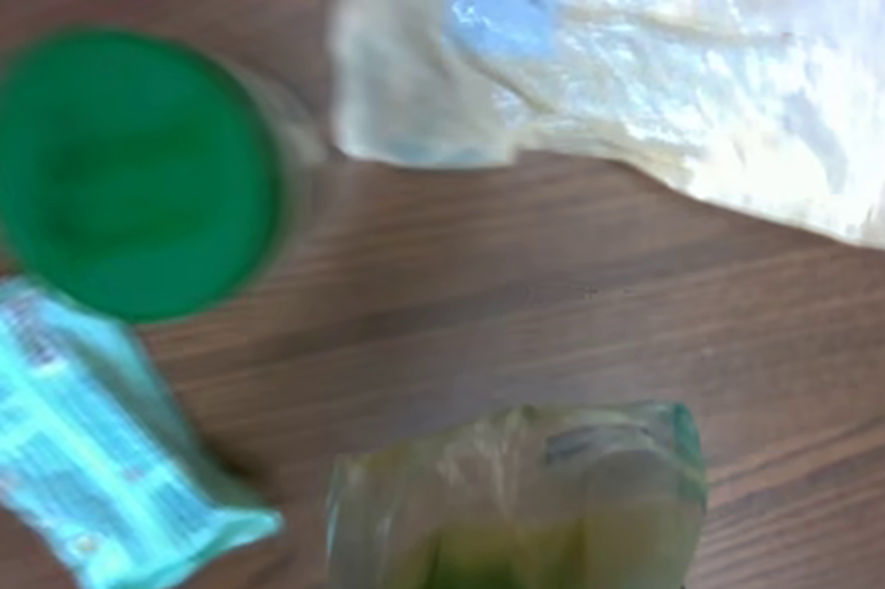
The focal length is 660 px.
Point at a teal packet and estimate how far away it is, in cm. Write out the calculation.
Pixel: (31, 387)
Edges: (5, 506), (153, 367)
Apparent size = √((153 - 5)² + (506 - 367)²) = 203 px
True size ≈ 6.9 cm
Distance from the camera = focal length × true size / apparent size = 660 × 6.9 / 203 = 22.4 cm
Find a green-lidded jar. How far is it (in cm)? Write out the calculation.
Pixel: (144, 150)
Edges: (83, 302), (191, 49)
Apparent size = √((191 - 83)² + (302 - 49)²) = 275 px
True size ≈ 6.4 cm
Distance from the camera = focal length × true size / apparent size = 660 × 6.4 / 275 = 15.4 cm
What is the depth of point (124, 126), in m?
0.144
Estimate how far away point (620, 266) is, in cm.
24.6
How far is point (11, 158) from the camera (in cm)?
14.5
